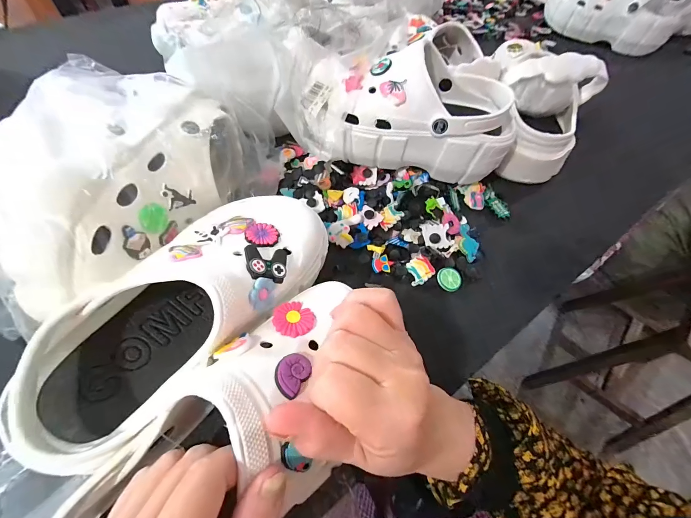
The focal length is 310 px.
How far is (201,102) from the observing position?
324 millimetres

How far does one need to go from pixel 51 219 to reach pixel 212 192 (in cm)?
12.4

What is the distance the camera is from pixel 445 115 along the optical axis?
32.3cm

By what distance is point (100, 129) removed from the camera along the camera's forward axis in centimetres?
25.9

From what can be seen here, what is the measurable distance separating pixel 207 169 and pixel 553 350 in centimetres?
134.8

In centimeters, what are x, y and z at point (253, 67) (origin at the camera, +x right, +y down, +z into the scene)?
(-10.2, -21.1, 34.0)

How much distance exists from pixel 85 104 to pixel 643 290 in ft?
5.594

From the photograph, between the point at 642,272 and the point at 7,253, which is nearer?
the point at 7,253

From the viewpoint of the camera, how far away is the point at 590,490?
0.235m

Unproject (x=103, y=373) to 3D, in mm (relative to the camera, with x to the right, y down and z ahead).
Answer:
(-161, 76, 206)

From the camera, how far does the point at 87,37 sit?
0.625m

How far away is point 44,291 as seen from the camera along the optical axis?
22.0 centimetres

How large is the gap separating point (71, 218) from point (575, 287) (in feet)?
4.776

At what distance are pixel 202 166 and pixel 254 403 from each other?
233 millimetres

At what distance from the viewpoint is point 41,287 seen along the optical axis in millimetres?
218

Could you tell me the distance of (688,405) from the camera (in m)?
0.727

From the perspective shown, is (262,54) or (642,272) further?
(642,272)

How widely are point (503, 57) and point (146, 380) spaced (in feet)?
2.002

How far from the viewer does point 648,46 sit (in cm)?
64.6

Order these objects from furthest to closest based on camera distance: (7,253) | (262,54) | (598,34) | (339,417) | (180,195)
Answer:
(598,34) > (262,54) > (180,195) > (7,253) > (339,417)

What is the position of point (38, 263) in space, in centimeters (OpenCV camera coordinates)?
(-21.3, 0.3, 21.4)

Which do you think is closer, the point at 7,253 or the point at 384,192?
the point at 7,253

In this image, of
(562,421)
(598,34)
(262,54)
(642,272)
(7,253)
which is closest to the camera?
(7,253)
